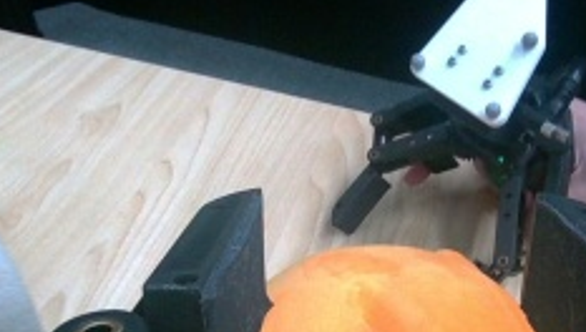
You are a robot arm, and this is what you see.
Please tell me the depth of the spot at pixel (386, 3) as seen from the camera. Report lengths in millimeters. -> 1273 mm.
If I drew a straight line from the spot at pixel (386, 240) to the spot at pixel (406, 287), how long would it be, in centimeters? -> 16.9 cm.
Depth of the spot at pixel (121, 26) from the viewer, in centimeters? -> 159.3 cm.
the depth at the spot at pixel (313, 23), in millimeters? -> 1378 mm.
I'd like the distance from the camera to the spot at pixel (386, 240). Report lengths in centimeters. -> 32.7 cm.
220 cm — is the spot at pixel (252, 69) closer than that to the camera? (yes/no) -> Yes.
